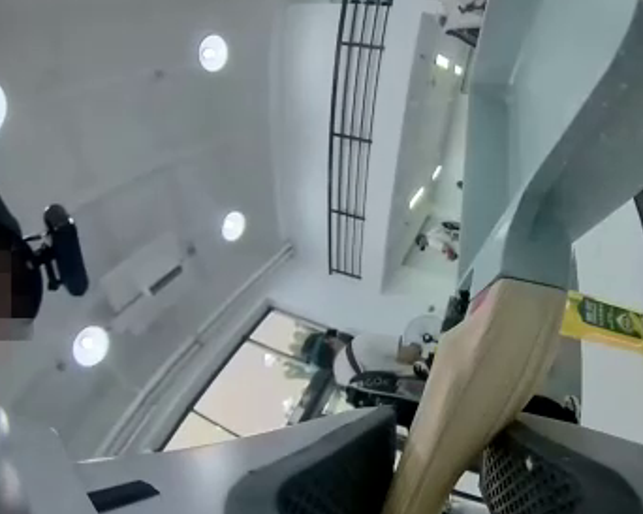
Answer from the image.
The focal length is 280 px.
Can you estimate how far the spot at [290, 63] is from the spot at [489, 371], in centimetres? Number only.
579.5
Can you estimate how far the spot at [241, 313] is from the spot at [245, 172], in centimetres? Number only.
263.8
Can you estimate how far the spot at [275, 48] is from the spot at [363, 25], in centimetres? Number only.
167.0
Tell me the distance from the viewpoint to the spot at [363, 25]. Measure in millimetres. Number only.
3836
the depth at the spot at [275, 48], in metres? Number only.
4.710
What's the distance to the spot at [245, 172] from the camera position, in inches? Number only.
215.5
